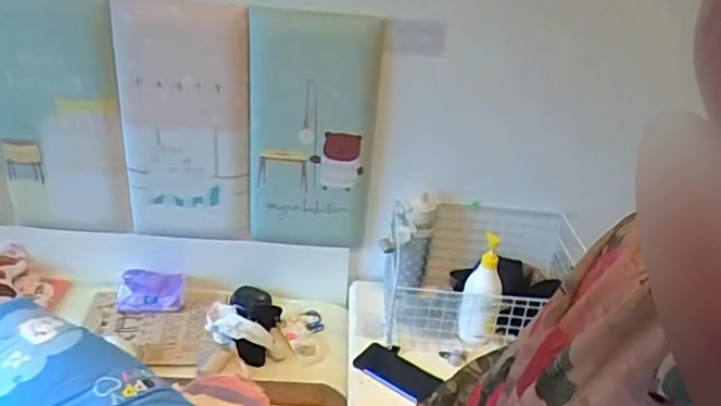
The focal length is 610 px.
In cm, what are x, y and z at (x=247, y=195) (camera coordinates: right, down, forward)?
(-23.8, -1.5, 127.0)

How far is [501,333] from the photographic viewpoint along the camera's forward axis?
1174 millimetres

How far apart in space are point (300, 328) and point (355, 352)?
144 mm

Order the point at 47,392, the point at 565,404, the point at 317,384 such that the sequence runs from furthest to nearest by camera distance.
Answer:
1. the point at 317,384
2. the point at 47,392
3. the point at 565,404

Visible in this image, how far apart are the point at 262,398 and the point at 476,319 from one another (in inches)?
16.73

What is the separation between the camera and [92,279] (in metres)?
1.376

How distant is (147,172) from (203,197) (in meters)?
0.123

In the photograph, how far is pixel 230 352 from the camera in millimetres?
1160

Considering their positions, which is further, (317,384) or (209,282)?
(209,282)

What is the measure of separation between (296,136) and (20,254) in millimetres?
690

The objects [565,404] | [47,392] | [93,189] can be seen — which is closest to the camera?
[565,404]

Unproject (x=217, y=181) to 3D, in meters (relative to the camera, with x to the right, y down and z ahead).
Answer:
(-0.294, -0.044, 1.247)

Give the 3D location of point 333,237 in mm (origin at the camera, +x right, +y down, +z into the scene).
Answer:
(-57, 73, 1302)

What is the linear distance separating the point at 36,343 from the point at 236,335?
0.410m

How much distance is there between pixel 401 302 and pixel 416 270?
0.155 meters

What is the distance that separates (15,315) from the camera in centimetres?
86.6

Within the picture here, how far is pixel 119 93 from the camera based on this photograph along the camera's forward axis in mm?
1235

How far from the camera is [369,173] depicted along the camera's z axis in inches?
50.26

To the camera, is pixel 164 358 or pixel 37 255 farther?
pixel 37 255

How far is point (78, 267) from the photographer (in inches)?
54.10

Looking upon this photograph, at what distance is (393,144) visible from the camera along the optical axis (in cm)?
134.7

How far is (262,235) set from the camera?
130.0cm
